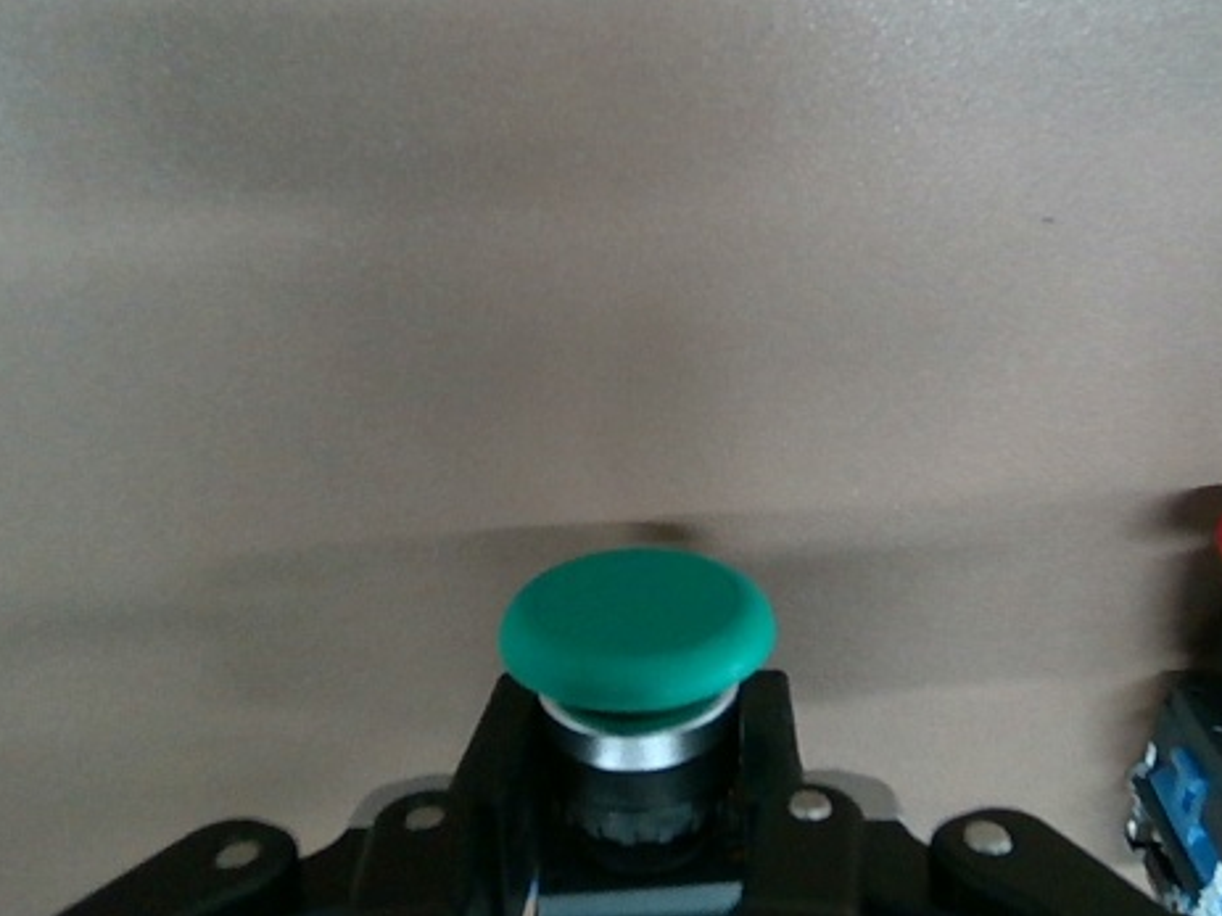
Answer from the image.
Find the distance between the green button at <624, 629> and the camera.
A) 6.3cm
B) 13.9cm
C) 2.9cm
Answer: B
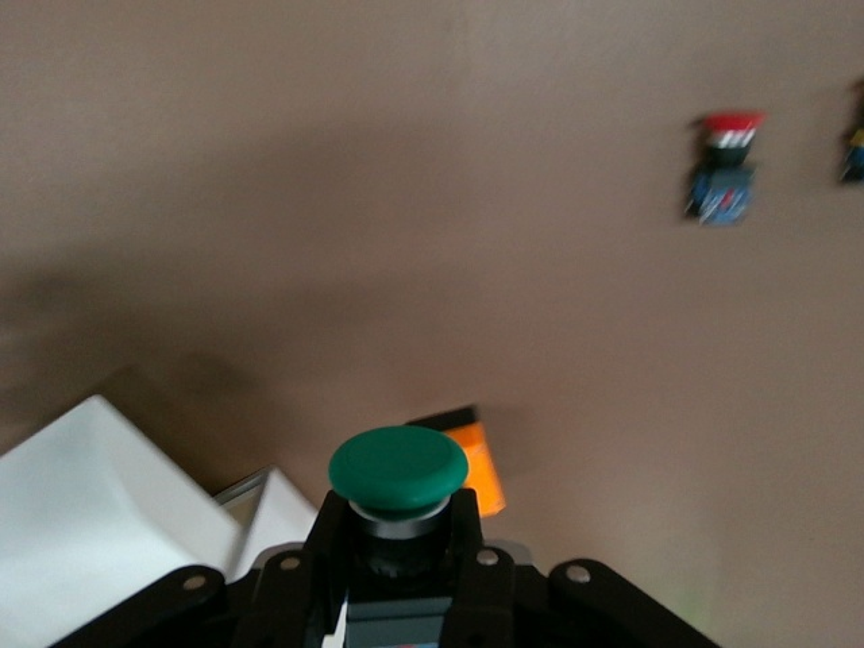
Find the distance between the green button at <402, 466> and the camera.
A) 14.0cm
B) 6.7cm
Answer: A
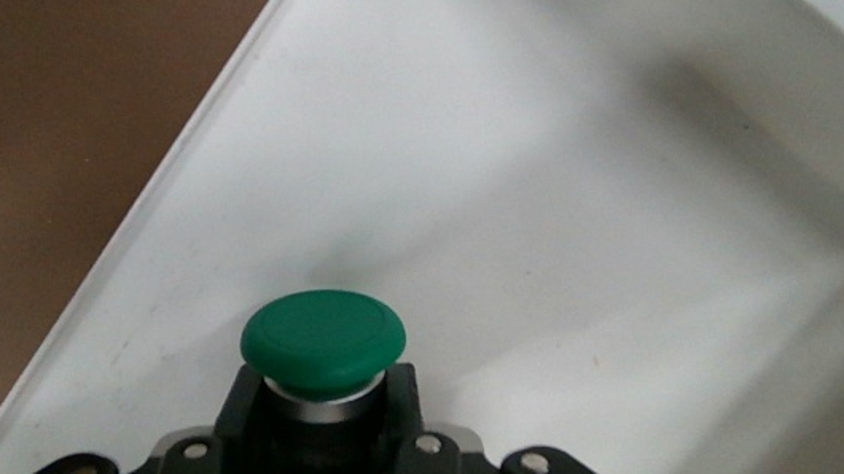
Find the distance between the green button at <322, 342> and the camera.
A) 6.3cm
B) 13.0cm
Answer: B
